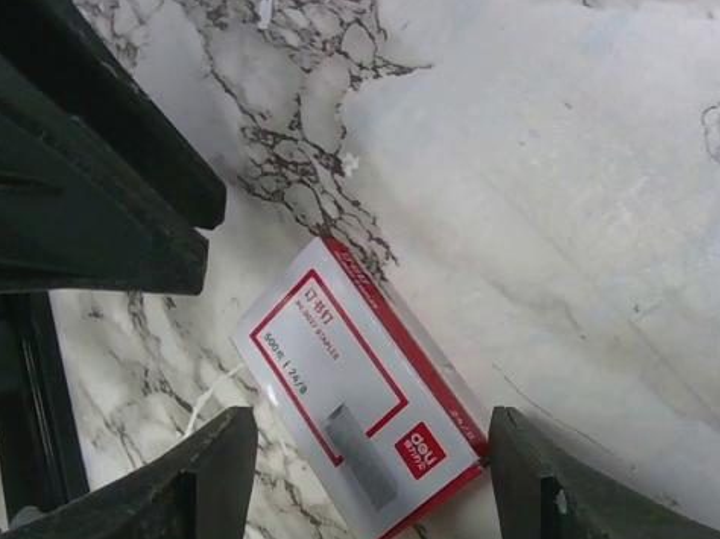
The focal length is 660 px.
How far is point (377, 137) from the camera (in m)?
0.170
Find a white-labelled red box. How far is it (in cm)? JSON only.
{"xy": [360, 383], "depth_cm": 16.2}
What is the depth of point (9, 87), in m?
0.118
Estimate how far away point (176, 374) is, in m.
0.204
